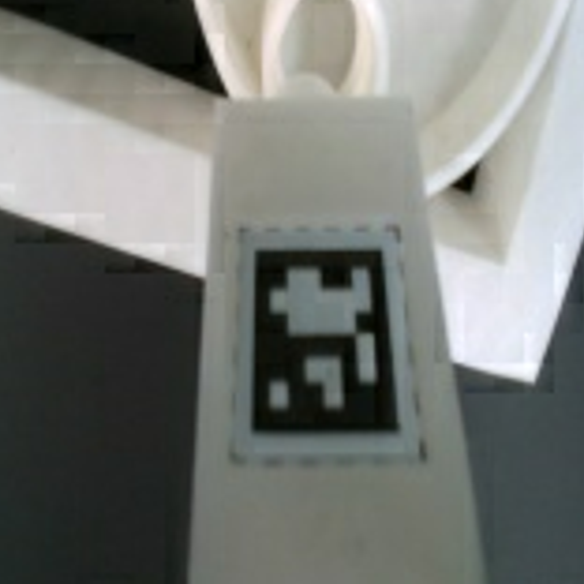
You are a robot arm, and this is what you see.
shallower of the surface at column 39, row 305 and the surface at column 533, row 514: The surface at column 39, row 305
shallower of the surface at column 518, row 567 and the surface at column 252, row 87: The surface at column 252, row 87
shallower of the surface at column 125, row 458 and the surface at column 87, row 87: The surface at column 87, row 87
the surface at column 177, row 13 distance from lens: 17.2 centimetres
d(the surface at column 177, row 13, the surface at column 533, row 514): 16.9 centimetres
